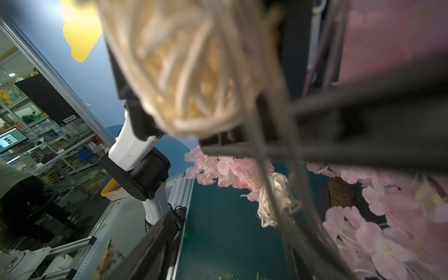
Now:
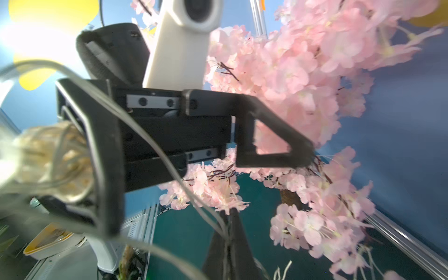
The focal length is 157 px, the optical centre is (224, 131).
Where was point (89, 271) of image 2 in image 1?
[143, 216]
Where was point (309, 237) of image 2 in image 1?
[382, 263]
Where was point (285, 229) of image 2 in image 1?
[338, 240]
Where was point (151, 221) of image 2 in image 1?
[189, 184]
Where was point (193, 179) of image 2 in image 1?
[218, 155]
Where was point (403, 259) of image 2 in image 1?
out of view
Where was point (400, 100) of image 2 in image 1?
out of view
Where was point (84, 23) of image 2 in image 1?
out of view
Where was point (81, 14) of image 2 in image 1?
out of view
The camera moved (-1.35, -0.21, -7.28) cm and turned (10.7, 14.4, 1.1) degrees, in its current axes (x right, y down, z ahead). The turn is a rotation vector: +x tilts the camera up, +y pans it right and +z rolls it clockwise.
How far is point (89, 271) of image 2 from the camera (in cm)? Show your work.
Same point in image 1: (143, 216)
Lens distortion: small, but non-square pixels can throw off triangulation
Depth by eye ≈ 63.2 cm
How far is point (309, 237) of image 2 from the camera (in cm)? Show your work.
Same point in image 1: (382, 263)
Lens distortion: small, but non-square pixels can throw off triangulation
Depth by eye ≈ 22.7 cm
